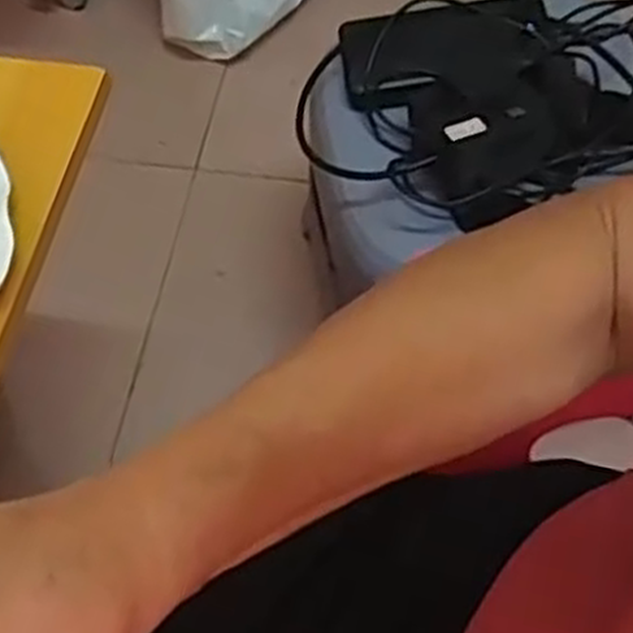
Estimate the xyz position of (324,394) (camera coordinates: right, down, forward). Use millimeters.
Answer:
(2, 23, 308)

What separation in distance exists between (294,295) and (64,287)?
23.8cm

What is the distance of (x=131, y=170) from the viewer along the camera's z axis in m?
1.100

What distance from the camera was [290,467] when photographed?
29.9cm

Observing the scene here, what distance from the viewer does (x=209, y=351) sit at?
0.996 meters

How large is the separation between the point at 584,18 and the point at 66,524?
0.596 meters

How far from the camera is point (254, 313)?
3.284ft

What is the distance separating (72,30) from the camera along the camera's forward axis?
1.202 metres

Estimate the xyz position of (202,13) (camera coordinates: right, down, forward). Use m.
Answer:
(-0.125, -0.332, 1.054)

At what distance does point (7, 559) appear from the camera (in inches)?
9.80

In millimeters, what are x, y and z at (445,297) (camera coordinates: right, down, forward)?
(44, -7, 341)

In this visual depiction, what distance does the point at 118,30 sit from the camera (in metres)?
1.190

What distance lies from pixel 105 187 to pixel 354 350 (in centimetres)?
81.8

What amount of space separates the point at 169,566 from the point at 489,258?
159 mm

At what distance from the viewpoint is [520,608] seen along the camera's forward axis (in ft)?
1.234

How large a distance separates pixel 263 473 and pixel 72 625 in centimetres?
6.7

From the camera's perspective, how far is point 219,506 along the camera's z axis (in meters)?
0.281
